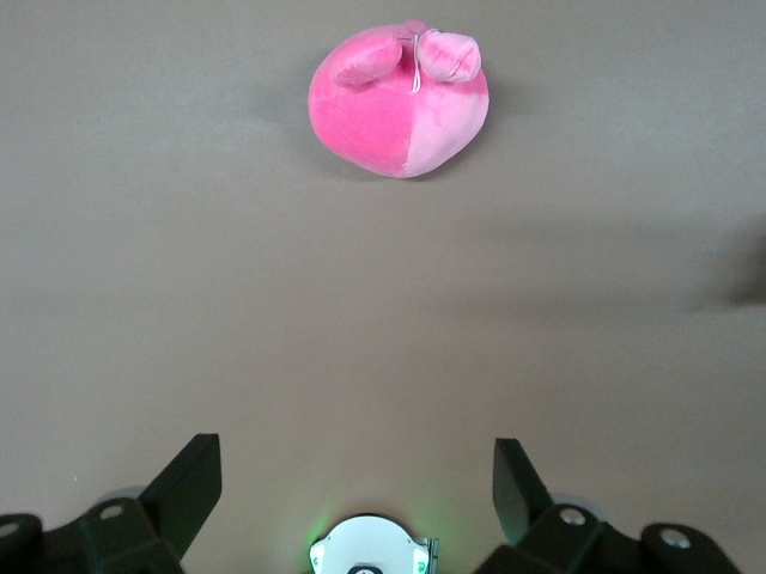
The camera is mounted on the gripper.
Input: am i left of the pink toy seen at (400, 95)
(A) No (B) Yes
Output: (B)
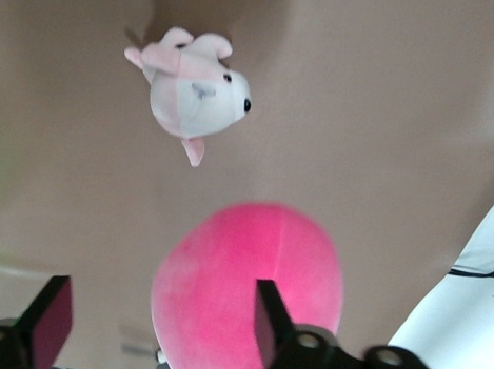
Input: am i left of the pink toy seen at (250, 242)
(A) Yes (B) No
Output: (A)
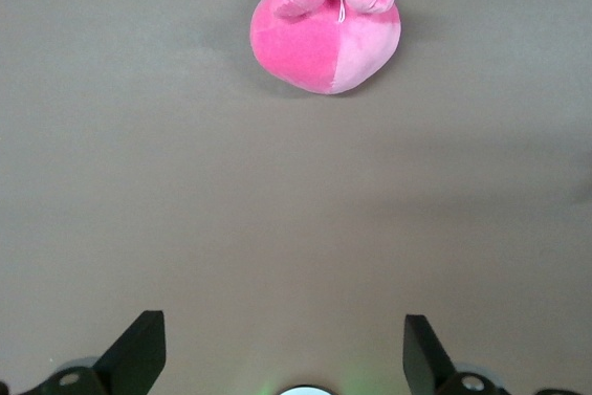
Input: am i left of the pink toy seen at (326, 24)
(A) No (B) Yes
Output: (B)
